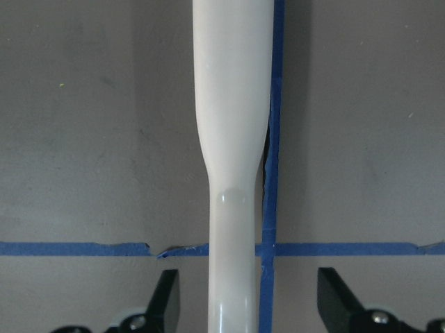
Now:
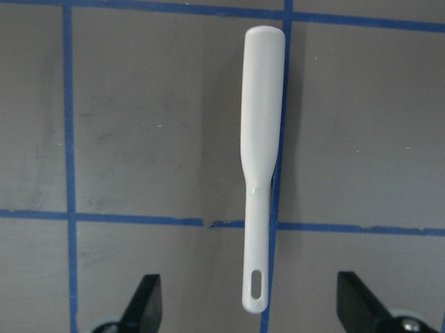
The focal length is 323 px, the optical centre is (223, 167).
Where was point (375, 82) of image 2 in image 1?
out of view
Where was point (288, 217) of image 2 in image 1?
[293, 234]
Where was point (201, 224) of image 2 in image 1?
[147, 252]
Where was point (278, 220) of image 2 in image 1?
[277, 241]
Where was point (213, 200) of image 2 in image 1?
[165, 211]
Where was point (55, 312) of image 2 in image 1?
out of view
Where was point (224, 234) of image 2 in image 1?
[187, 267]
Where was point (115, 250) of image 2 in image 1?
[6, 300]
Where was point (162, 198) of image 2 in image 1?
[77, 211]
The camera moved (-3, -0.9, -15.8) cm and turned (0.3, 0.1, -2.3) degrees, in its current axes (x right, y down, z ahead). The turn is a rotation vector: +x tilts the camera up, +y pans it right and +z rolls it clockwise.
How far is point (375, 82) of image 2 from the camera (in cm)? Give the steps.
Same point in image 1: out of view, so can't triangulate
Depth ~ 36.1 cm
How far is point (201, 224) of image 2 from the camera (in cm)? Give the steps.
Same point in image 1: (147, 252)
Lens distortion: small
With the camera's turn undone = (147, 252) rotated by (-0.3, -0.1, 2.3) degrees = (143, 251)
Parallax in x = 143 - 201 = -58 px
Pixels from centre = 143 - 223 = -80 px
Depth = (focal length * move right - pixels from centre * move ahead) / parallax = (323 * (-3) - (-80) * (-15.8)) / (-58) = (-969 - 1264) / (-58) = -2233 / (-58) = 38.5 cm
